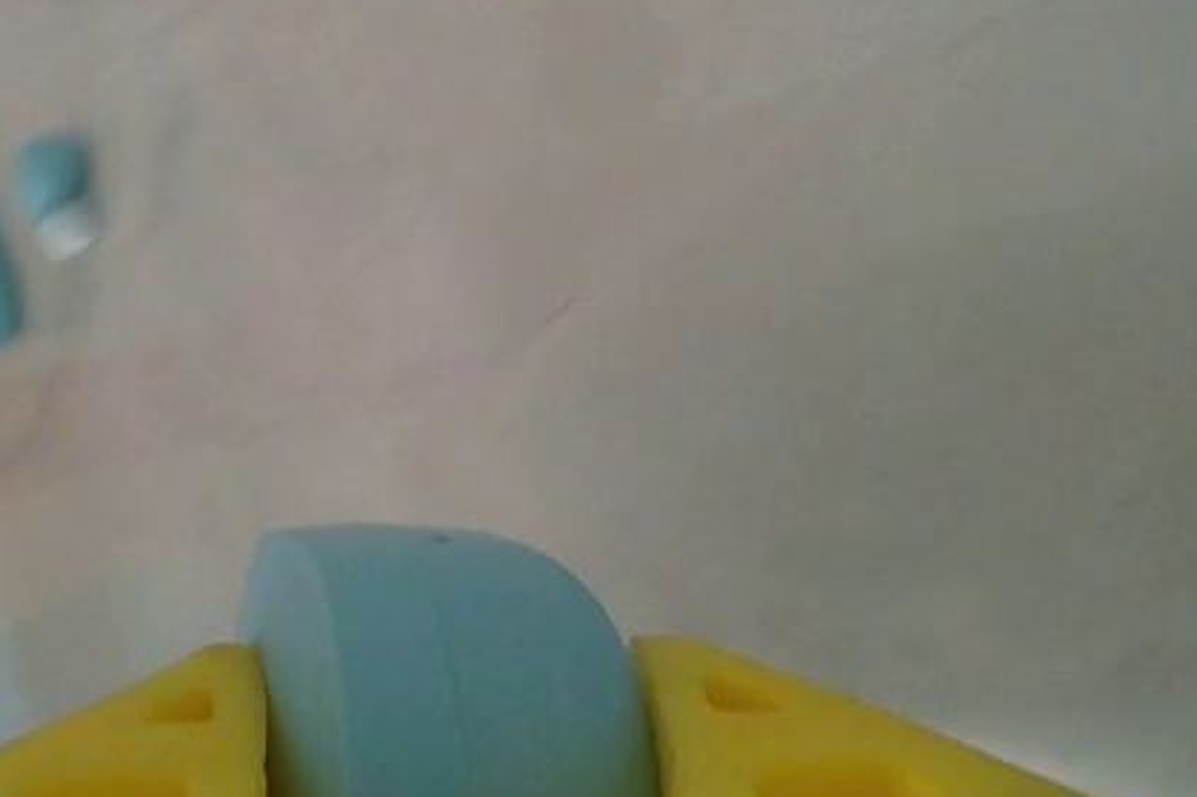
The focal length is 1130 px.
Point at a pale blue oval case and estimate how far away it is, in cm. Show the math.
Position in the image: (449, 698)
Endpoints: (275, 747), (649, 747)
Span in pixels = 649 - 275 = 374 px
Physical span ≈ 2.6 cm
Distance = focal length · physical span / span in pixels = 1130 · 2.6 / 374 = 7.9 cm
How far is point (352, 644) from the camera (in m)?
0.07
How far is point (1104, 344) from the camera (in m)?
0.10
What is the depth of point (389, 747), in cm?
7.2
